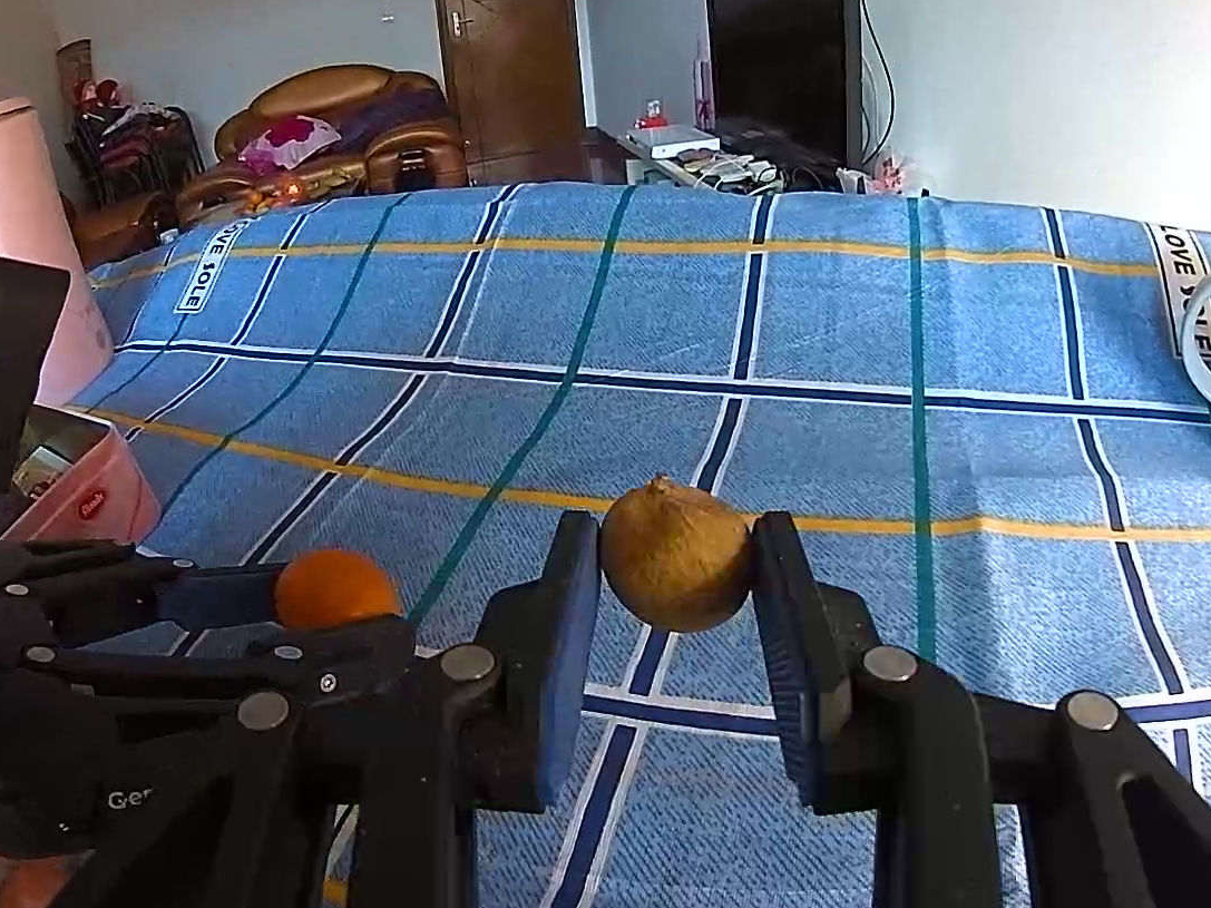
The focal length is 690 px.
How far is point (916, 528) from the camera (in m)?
0.22
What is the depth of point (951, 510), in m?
0.22
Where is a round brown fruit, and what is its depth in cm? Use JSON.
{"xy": [676, 553], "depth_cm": 10.8}
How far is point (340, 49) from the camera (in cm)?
352.6
